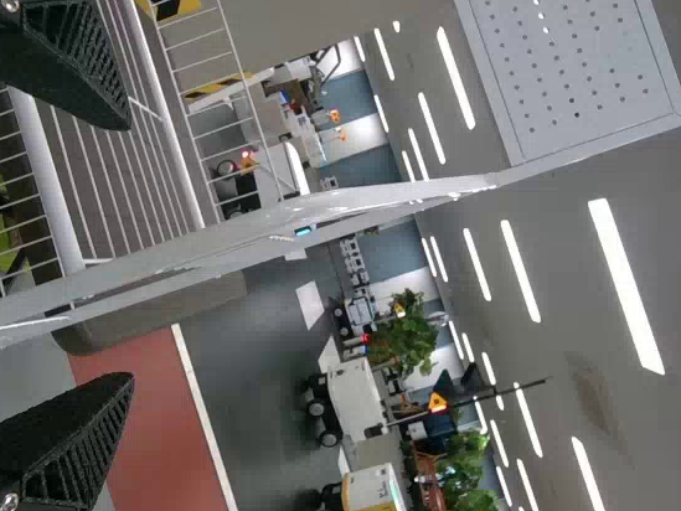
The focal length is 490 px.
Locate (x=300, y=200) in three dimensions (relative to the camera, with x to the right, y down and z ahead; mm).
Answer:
(-23, -32, 284)

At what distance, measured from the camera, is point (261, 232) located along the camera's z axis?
276mm

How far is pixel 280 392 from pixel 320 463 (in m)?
0.973

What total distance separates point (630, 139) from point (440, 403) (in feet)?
14.879

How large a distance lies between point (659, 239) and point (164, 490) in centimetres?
294.4

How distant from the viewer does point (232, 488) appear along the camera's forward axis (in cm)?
269.1

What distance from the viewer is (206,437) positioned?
101.97 inches

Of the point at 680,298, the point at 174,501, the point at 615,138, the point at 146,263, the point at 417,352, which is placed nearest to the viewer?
the point at 146,263

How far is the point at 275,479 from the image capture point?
11.097 ft

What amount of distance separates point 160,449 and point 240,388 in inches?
46.25

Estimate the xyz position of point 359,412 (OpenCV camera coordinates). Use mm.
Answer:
(176, 1507, 4711)

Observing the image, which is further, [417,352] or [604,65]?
[417,352]

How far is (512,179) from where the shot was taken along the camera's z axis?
519mm

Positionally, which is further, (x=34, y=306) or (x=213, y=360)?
(x=213, y=360)

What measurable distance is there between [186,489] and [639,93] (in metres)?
2.359

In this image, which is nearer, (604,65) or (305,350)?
(604,65)

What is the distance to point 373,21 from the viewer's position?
2.223 m

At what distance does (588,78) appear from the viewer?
20.53 inches

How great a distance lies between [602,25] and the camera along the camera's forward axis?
517 mm

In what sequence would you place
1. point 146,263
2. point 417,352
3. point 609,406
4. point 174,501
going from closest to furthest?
point 146,263, point 174,501, point 609,406, point 417,352

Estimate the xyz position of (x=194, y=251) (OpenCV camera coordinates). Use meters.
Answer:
(-0.082, -0.002, 0.273)

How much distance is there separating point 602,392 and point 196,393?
3855 millimetres

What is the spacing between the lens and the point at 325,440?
4750mm
